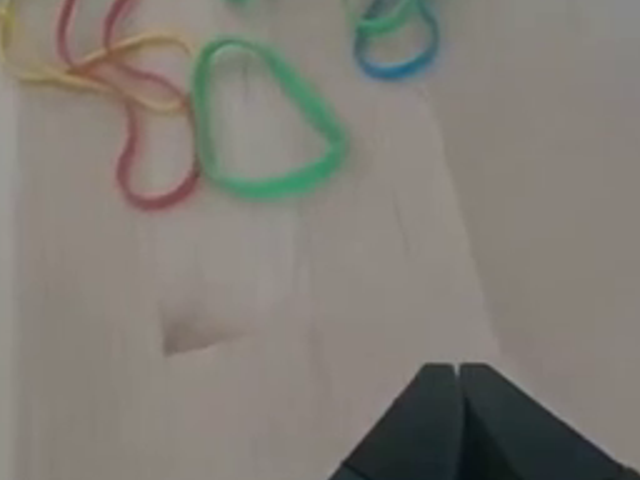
Prompt: For this image, determine the depth of the point at (x=423, y=156).
Response: 9.8 inches

Prompt: Tell me which of the point at (x=506, y=266) and the point at (x=226, y=61) is more distant from the lens.
Response: the point at (x=226, y=61)

Prompt: In this picture, how far from the camera is the point at (x=151, y=356)?
Response: 9.3 inches

Prompt: Judge whether the point at (x=326, y=333) lies more than 20 inches away from the camera. True or false?
Response: false

